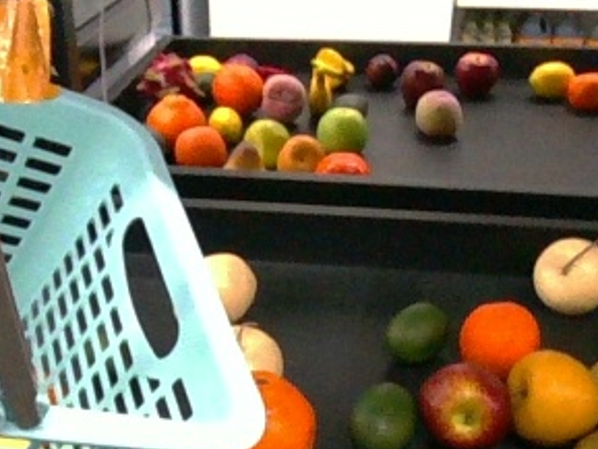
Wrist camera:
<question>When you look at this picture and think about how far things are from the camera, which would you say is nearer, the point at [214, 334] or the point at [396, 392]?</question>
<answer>the point at [214, 334]</answer>
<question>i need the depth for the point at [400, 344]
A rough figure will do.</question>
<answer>approx. 868 mm</answer>
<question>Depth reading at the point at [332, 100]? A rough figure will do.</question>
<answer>approx. 1863 mm</answer>
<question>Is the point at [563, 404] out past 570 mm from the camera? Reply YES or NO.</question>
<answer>YES</answer>
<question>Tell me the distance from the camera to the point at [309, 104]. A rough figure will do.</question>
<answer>approx. 1739 mm</answer>
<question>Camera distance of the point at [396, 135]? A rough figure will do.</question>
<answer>approx. 1673 mm</answer>
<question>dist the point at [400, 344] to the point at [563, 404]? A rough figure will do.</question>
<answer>approx. 195 mm</answer>
